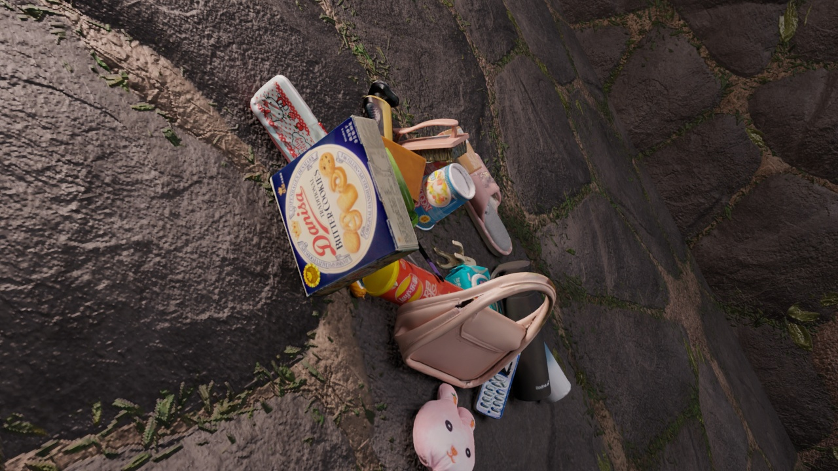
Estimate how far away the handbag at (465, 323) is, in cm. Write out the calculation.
Edges: (395, 341), (556, 295)
True span across the view: about 25.0 cm
Span in pixels = sqrt((556 - 395)^2 + (341 - 295)^2) = 167 px
Focal length: about 600 px
Distance from the camera = focal length * true span / span in pixels = 600 * 25.0 / 167 = 89.8 cm
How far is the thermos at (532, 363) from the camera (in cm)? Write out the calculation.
Edges: (532, 293), (542, 400)
True span across the view: about 20.6 cm
Span in pixels = sqrt((542 - 532)^2 + (400 - 293)^2) = 107 px
Distance from the camera = focal length * true span / span in pixels = 600 * 20.6 / 107 = 115.5 cm
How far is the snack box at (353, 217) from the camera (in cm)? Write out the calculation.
Edges: (320, 140), (366, 276)
True span across the view: about 18.7 cm
Span in pixels = sqrt((366 - 320)^2 + (276 - 140)^2) = 144 px
Distance from the camera = focal length * true span / span in pixels = 600 * 18.7 / 144 = 77.9 cm
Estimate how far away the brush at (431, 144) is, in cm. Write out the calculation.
Edges: (396, 135), (468, 135)
True span across the view: about 13.0 cm
Span in pixels = 468 - 396 = 72 px
Distance from the camera = focal length * true span / span in pixels = 600 * 13.0 / 72 = 108.3 cm
